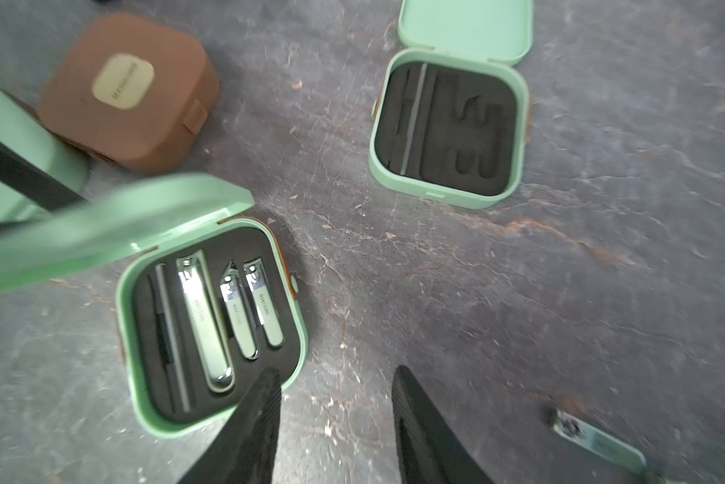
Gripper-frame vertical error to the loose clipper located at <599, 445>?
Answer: Down 9.6 cm.
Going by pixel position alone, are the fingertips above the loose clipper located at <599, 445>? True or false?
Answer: True.
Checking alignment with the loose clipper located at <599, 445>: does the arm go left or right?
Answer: Right.
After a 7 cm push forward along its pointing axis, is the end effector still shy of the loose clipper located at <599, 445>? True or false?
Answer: False.
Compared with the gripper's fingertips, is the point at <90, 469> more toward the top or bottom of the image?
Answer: Bottom.
